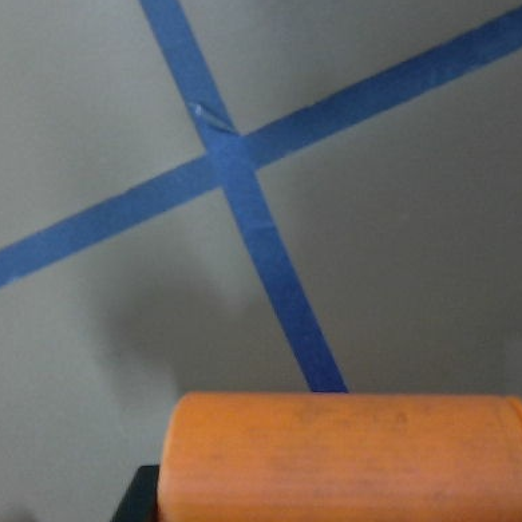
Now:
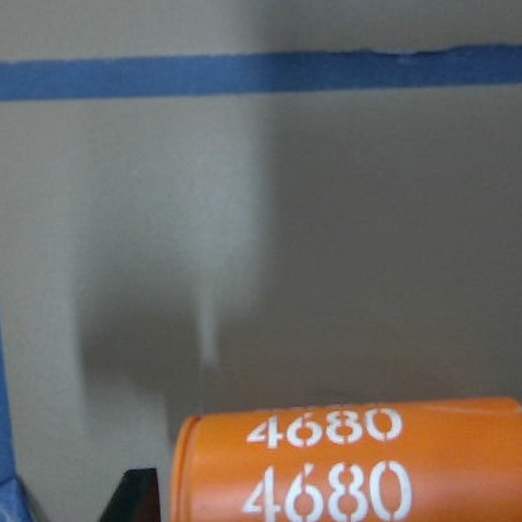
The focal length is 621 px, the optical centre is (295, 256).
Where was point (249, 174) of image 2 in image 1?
out of view
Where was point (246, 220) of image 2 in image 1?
out of view
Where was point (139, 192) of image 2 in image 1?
out of view
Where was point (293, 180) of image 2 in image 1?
out of view
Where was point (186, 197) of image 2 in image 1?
out of view
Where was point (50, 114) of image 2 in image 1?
out of view
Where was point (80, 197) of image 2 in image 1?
out of view
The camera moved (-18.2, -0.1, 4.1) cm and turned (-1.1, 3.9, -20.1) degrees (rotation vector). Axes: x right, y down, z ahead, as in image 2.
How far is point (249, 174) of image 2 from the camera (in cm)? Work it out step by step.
Match in image 1: out of view, so can't triangulate
Depth ≈ 16.4 cm
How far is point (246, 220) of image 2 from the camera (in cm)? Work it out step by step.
Match in image 1: out of view, so can't triangulate
Depth ≈ 16.6 cm
